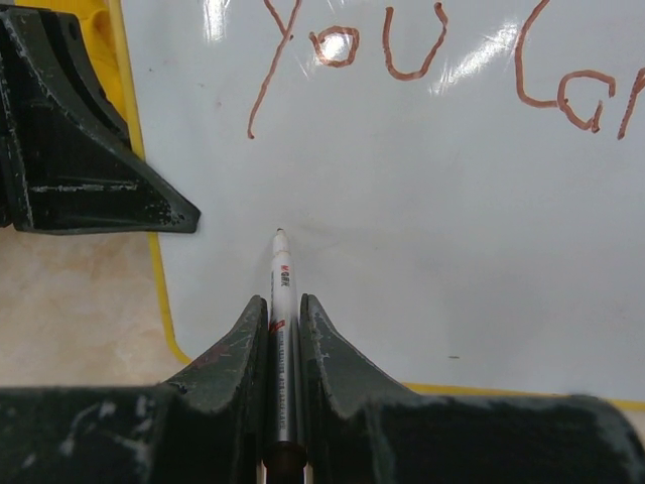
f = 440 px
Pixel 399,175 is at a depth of 8.4 in.
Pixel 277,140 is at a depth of 8.3 in.
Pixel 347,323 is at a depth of 10.3 in.
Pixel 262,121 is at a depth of 8.1 in.
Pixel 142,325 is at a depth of 12.4 in.
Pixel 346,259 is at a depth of 9.4 in.
